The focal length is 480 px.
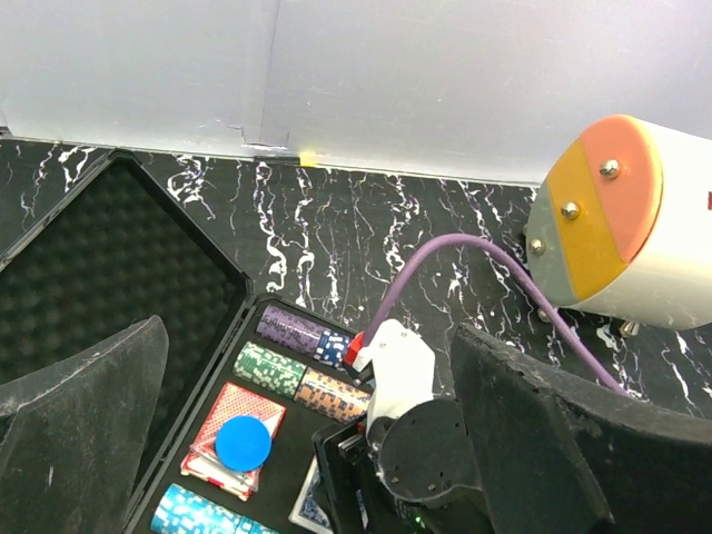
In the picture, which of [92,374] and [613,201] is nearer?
[92,374]

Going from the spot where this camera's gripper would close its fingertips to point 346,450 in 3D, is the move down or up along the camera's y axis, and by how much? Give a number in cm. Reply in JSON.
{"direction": "down", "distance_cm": 10.5}

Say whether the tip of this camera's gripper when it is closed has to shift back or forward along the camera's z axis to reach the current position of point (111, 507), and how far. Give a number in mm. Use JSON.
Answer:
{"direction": "back", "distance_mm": 42}

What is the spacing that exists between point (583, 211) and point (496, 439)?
22.88 inches

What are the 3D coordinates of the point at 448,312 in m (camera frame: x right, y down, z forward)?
(0.124, 0.061, 0.665)

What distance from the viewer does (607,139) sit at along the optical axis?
61.2 cm

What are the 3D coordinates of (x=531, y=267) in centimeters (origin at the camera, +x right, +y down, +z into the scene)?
(25.0, 0.1, 71.5)

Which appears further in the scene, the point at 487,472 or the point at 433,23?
the point at 433,23

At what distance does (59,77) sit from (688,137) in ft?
2.56

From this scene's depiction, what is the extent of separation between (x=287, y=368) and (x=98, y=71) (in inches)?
18.51

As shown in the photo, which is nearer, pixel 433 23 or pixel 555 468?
pixel 555 468

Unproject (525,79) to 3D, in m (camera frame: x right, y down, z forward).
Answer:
(0.244, -0.272, 0.722)

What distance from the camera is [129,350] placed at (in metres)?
0.12

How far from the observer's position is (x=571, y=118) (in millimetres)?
794

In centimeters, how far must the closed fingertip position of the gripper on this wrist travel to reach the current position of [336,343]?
37.1

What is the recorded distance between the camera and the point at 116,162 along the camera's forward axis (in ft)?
1.45

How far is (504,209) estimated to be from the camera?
2.676 ft

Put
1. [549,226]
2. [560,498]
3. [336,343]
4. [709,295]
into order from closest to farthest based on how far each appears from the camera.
[560,498], [336,343], [709,295], [549,226]

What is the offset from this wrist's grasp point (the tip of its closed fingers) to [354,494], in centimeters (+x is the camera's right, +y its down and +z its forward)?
(1.4, 14.2, 19.1)

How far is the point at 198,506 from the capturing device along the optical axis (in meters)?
0.39

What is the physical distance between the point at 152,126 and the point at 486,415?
0.70 meters

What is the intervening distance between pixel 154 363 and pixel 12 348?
30.4 centimetres

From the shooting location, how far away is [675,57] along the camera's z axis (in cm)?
72.7

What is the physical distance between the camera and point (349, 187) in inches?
29.71

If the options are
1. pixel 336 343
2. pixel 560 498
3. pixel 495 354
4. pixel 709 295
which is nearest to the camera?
pixel 560 498

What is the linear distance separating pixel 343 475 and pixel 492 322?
398mm

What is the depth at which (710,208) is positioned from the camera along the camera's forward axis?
531 millimetres
